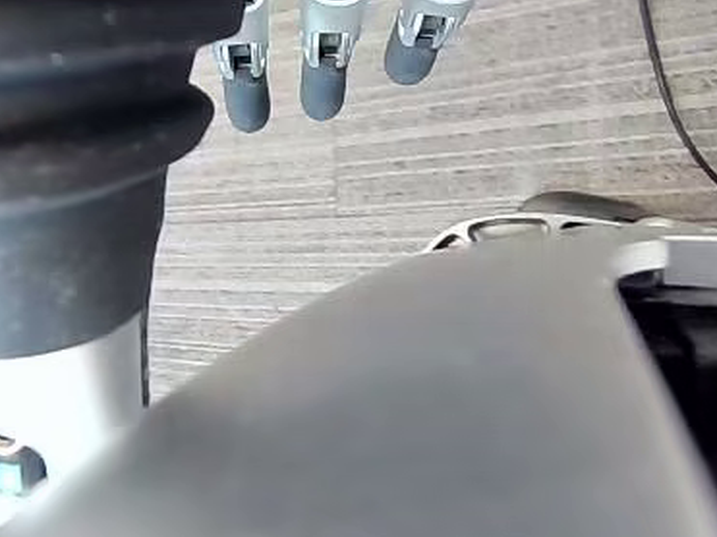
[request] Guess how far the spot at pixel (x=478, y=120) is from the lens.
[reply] 681 millimetres
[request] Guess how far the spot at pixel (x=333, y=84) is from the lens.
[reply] 211 millimetres
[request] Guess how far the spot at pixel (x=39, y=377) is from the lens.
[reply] 57 millimetres
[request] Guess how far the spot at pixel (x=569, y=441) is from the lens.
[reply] 87 millimetres
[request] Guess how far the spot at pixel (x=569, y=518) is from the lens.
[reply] 76 millimetres
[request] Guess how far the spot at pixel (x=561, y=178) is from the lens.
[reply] 660 millimetres
